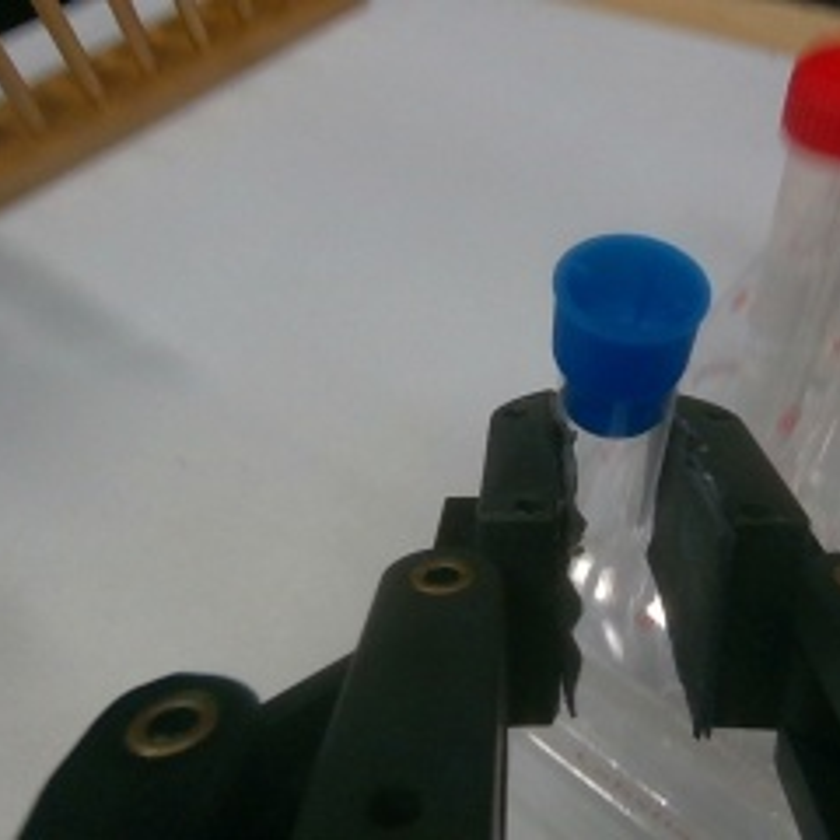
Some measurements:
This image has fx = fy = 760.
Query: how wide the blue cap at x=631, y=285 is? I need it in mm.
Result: 12 mm
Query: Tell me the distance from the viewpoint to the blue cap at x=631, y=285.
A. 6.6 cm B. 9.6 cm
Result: A
